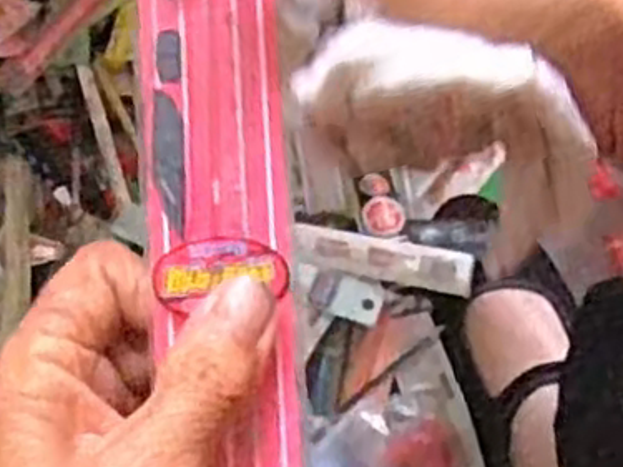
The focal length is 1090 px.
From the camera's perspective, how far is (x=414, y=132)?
0.264 meters

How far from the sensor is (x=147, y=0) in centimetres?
26.3

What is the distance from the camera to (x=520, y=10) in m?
0.225

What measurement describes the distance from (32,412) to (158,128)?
7.3 cm

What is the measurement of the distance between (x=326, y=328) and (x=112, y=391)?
42.9 cm

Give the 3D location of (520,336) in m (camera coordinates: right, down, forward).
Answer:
(0.125, 0.061, 0.678)

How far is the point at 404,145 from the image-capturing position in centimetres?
26.6

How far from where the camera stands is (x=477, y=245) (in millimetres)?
711

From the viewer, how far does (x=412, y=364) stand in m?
0.715

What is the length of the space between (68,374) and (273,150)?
2.84 inches

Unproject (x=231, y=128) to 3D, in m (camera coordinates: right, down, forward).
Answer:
(-0.020, -0.026, 0.266)

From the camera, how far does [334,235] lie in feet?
2.297

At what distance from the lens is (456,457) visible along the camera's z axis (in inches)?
27.39

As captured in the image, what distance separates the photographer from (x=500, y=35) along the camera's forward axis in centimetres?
22.6

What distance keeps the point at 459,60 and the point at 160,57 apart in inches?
3.05

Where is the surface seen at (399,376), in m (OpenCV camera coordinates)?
(0.055, 0.090, 0.712)
